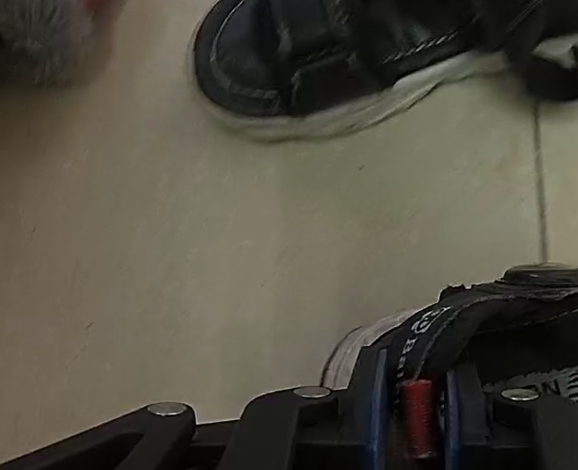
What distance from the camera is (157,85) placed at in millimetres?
310

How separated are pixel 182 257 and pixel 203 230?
15 mm

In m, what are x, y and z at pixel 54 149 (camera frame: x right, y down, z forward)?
(-0.115, -0.040, 0.308)

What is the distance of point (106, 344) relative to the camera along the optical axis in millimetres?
278

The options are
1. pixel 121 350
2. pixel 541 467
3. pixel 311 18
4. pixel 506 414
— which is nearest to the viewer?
pixel 541 467

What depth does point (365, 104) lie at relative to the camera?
268 millimetres

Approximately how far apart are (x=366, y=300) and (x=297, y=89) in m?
0.088

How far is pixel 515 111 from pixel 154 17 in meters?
0.184

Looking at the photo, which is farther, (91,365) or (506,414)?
(91,365)

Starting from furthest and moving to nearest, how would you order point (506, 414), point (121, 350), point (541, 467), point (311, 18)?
point (121, 350), point (311, 18), point (506, 414), point (541, 467)

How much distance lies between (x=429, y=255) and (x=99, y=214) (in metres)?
0.147

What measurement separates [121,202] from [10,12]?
0.098 metres

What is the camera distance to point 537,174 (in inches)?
10.73

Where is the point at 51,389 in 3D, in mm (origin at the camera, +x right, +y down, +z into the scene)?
(-106, 67, 275)

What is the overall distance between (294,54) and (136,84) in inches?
4.00

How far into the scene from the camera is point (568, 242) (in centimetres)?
26.3

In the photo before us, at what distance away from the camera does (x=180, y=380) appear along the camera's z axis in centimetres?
26.9

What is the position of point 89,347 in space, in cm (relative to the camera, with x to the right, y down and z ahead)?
(-8.8, 4.8, 27.8)

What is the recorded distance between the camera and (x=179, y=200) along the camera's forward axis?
291mm

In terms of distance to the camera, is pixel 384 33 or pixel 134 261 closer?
pixel 384 33

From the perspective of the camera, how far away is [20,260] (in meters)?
0.294

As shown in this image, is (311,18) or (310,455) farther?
(311,18)

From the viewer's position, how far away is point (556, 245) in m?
0.263
